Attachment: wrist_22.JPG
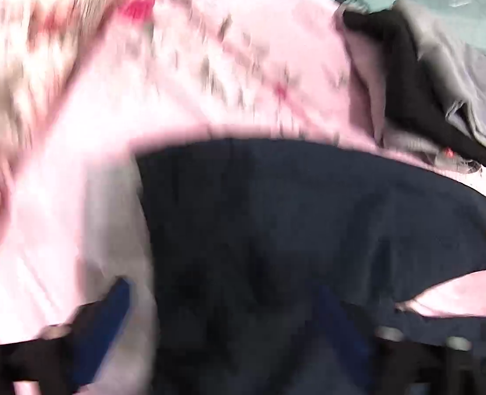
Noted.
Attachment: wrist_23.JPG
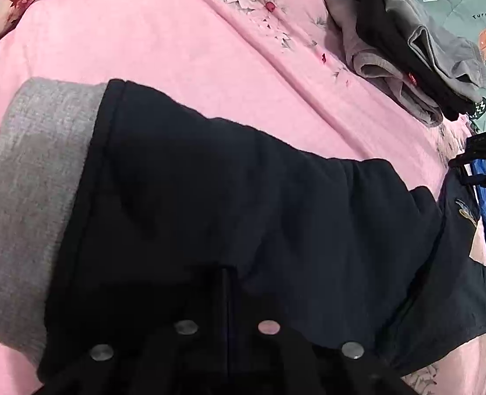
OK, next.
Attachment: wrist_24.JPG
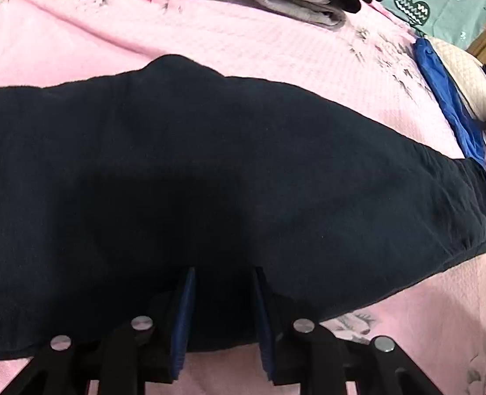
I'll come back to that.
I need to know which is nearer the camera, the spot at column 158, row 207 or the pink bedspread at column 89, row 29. The spot at column 158, row 207
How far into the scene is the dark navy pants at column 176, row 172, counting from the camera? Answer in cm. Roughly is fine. 13 centimetres
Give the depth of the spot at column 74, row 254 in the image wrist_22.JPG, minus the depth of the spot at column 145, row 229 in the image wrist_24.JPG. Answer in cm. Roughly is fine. 4 centimetres
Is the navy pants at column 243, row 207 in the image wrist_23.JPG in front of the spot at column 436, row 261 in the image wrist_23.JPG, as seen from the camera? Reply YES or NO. YES
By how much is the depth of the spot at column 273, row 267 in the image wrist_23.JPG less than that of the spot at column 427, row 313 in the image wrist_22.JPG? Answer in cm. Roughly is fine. 9 centimetres
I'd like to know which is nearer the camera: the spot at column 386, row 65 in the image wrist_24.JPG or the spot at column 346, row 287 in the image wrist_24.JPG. The spot at column 346, row 287 in the image wrist_24.JPG
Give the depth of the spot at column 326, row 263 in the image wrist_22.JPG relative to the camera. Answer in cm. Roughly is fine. 19 centimetres
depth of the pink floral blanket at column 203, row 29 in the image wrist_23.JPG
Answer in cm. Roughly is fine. 21 centimetres
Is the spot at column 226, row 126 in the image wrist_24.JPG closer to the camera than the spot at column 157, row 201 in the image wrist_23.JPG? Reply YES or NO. NO
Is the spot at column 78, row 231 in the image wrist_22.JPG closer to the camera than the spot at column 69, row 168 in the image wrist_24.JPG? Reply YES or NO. NO
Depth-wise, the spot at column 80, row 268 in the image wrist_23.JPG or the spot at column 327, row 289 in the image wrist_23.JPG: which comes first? The spot at column 80, row 268 in the image wrist_23.JPG
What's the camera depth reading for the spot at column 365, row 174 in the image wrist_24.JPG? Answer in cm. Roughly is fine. 18 centimetres
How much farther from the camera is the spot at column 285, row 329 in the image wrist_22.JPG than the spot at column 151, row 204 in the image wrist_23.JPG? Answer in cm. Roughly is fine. 7 centimetres
